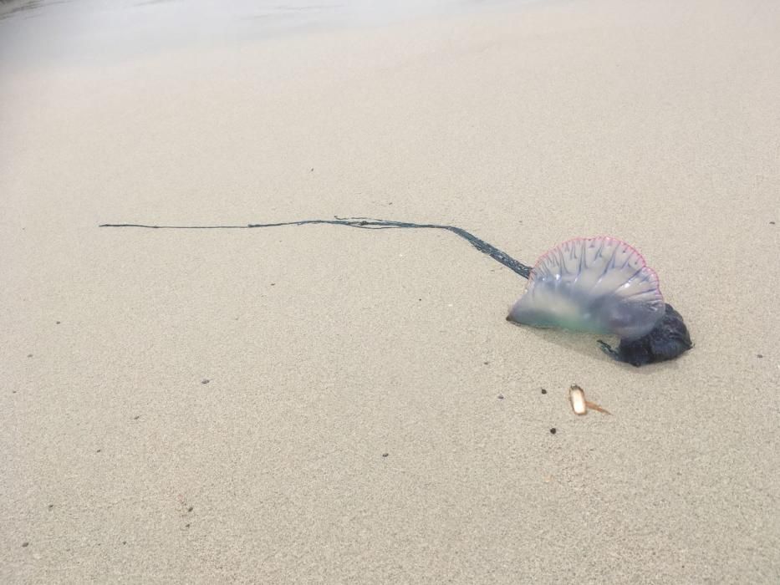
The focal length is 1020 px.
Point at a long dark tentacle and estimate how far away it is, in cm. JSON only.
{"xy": [368, 224], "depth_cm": 85.9}
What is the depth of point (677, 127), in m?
0.96
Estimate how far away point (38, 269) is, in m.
0.86
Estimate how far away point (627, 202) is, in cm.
83.9
